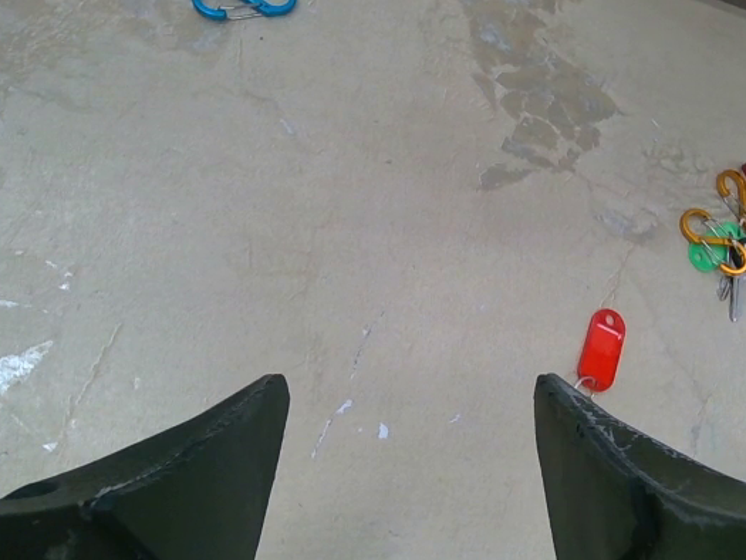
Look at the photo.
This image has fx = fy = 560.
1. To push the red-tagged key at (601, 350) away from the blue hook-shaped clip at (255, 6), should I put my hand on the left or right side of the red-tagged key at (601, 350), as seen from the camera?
left
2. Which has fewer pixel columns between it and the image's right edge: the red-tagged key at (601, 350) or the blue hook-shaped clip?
the red-tagged key
